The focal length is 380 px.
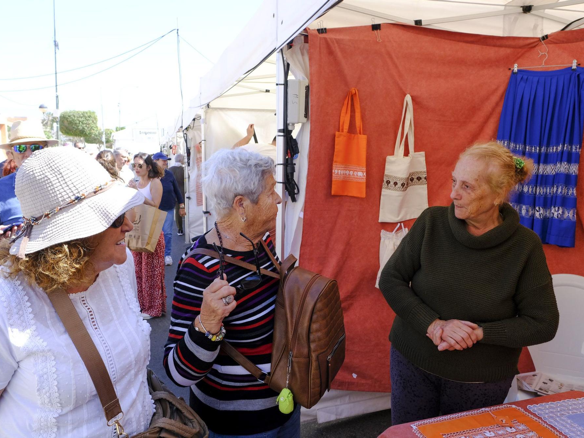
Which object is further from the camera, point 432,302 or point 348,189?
point 348,189

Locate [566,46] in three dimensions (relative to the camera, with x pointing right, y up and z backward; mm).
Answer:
(1834, 1155, -2634)

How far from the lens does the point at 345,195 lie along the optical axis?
2.60 m

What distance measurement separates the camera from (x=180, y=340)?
128 centimetres

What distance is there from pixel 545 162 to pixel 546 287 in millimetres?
1376

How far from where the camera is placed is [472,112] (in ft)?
8.99

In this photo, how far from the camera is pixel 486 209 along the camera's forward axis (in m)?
1.80

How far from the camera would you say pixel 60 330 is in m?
1.02

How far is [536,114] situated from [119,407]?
2.94m

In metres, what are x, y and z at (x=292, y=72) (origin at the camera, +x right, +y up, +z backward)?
(0.00, 0.98, -2.55)

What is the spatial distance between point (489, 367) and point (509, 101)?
1881 millimetres

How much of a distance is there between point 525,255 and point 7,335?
1881mm

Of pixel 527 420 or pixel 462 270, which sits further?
pixel 462 270

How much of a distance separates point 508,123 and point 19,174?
286 cm

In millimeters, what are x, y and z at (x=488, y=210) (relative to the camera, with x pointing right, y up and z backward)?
(912, 39, -1812)

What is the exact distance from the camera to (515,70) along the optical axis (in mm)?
2690

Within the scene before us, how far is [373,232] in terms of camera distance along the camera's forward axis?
2.71m

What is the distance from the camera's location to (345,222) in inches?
104

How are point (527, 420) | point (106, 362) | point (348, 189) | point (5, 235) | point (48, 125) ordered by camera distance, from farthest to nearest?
point (48, 125) → point (348, 189) → point (5, 235) → point (527, 420) → point (106, 362)

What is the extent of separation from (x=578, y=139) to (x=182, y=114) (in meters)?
7.69

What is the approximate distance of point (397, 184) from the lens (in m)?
2.63

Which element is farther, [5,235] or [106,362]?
[5,235]

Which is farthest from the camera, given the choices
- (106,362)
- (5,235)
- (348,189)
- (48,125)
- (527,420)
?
(48,125)
